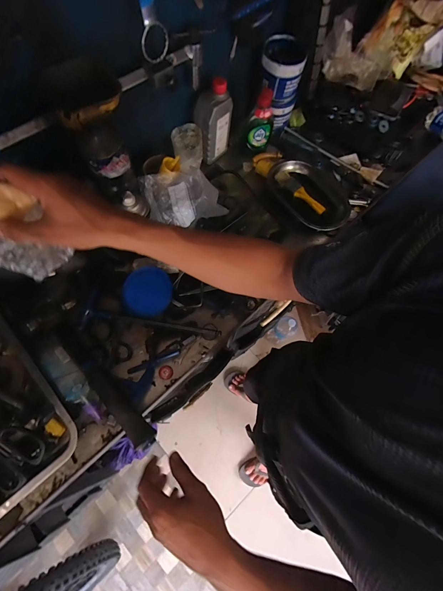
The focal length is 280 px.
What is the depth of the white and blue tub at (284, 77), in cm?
71.5
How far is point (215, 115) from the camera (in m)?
0.644
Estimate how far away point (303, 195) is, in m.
0.690
